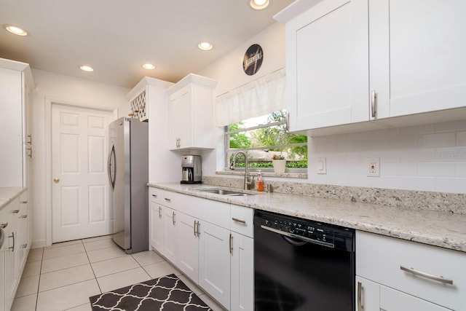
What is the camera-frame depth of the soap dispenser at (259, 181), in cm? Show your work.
Opposite edges: (259, 170), (260, 191)
True size parallel to the image plane: about 21.0 cm
Apparent size = sqrt((260 - 259)^2 + (191 - 170)^2) = 21 px
Focal length: about 230 px
Distance from the camera = focal length * true size / apparent size = 230 * 21.0 / 21 = 230.0 cm
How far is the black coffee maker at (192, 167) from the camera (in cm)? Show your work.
Opposite edges: (191, 155), (191, 184)
True size parallel to the image plane: about 39.0 cm
Apparent size = 184 - 155 = 29 px
Distance from the camera = focal length * true size / apparent size = 230 * 39.0 / 29 = 309.3 cm
